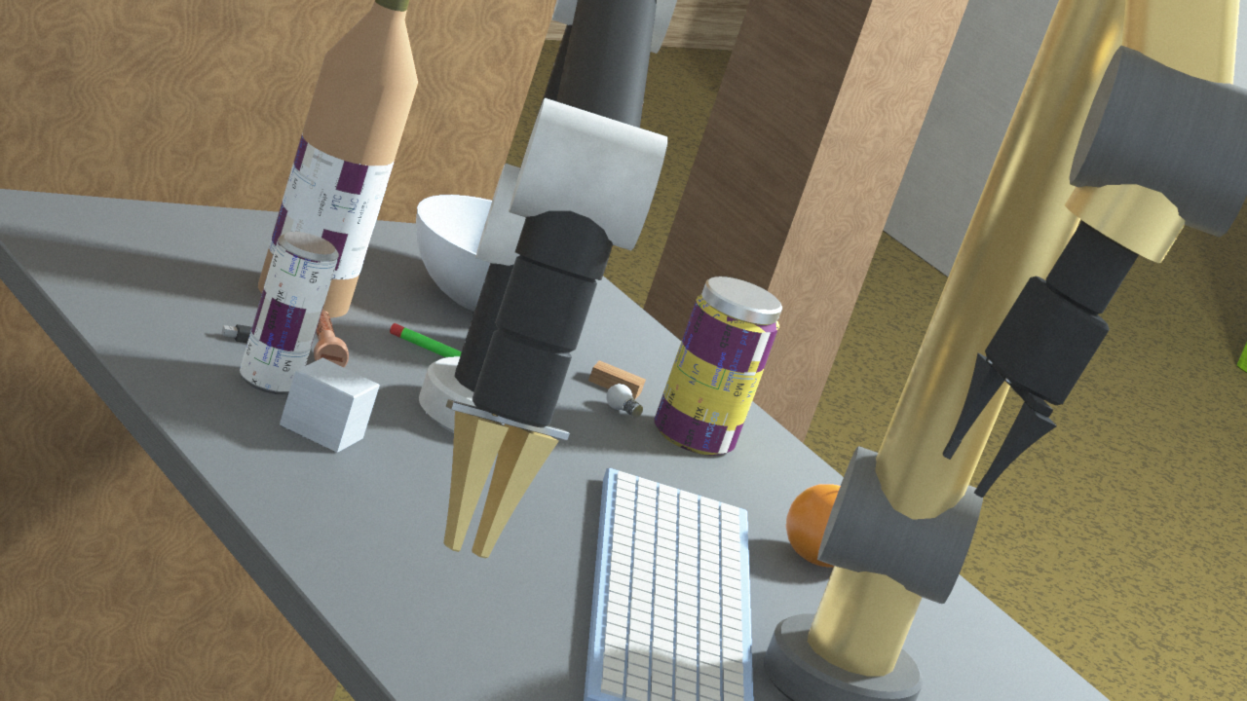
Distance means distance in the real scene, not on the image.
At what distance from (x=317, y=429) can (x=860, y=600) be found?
0.490m

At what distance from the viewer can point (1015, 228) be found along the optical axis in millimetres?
2033

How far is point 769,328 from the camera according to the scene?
2.584 m

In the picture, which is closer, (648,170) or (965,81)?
(648,170)

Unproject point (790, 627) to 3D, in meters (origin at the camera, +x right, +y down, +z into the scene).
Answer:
(0.132, 0.220, 2.245)

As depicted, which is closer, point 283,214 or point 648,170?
point 648,170

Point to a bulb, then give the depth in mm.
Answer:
(623,400), 2637 mm

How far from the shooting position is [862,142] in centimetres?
397.8

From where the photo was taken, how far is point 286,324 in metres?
2.407

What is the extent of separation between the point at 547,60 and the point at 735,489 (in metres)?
3.949

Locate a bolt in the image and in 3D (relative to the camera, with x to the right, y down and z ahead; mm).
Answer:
(329, 343), at (-260, -6, 2504)

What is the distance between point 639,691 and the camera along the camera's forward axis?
6.893ft

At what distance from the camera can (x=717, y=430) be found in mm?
2605

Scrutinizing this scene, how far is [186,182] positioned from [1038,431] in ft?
4.478

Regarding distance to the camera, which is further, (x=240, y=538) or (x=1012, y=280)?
(x=240, y=538)

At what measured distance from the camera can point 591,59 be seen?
2165 mm

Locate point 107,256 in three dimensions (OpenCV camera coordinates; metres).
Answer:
(-0.474, -0.086, 2.603)

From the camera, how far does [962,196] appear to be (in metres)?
5.830

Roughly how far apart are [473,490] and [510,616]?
0.172 meters
